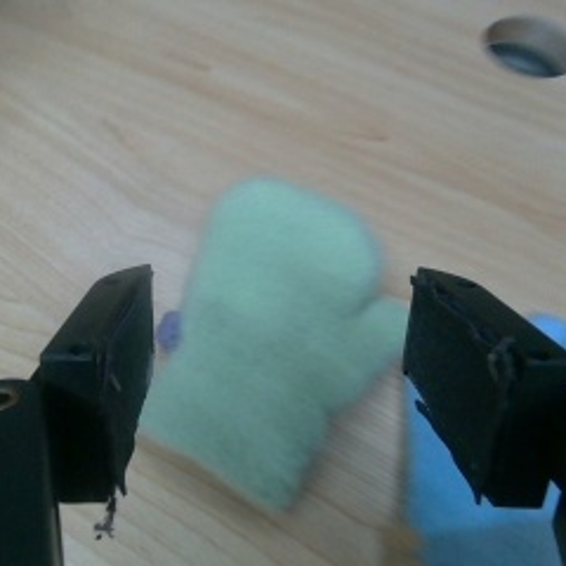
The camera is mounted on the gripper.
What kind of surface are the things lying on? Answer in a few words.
A light wood-grain surface
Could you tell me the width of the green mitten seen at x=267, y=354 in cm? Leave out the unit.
7.2
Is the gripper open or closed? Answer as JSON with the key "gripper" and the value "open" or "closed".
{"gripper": "open"}
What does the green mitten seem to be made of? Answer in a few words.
Soft, felt-like fabric
